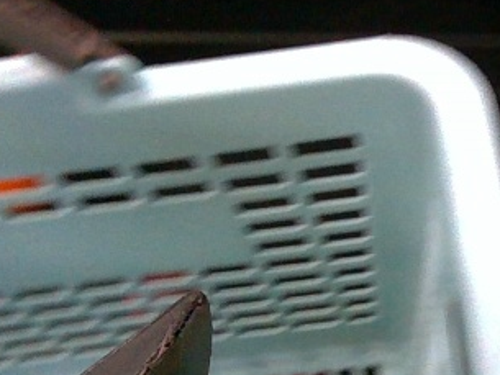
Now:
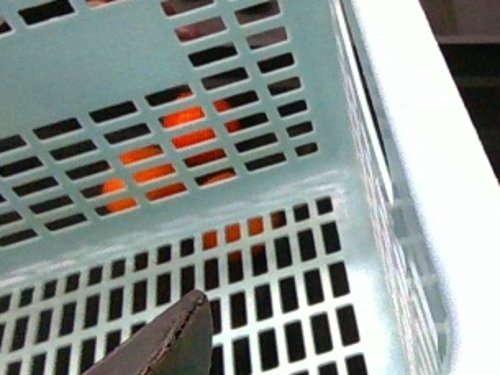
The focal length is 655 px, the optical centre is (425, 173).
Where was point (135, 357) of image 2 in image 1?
on the gripper
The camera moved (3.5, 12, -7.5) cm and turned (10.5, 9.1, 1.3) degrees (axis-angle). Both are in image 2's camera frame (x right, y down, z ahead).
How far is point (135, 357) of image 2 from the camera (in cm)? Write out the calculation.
Same point in image 1: it moves with the camera, so can't triangulate
Estimated depth: about 8.1 cm
